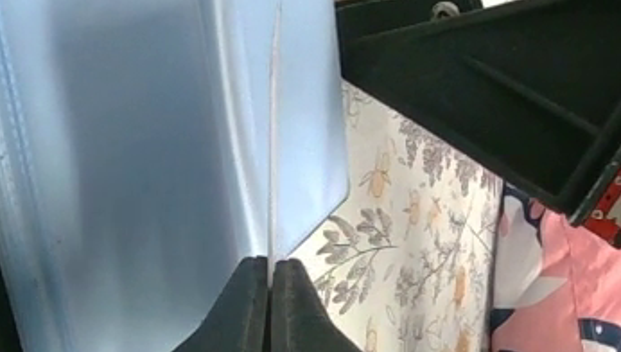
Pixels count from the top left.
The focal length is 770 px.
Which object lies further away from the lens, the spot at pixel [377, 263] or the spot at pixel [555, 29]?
The spot at pixel [377, 263], I'd say.

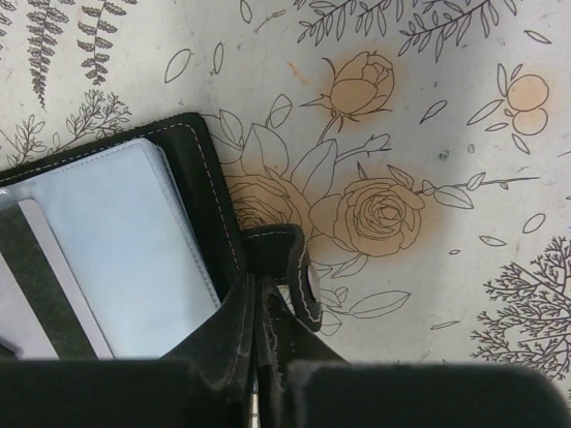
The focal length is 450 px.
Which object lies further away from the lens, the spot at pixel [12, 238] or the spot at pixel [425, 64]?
The spot at pixel [12, 238], I'd say.

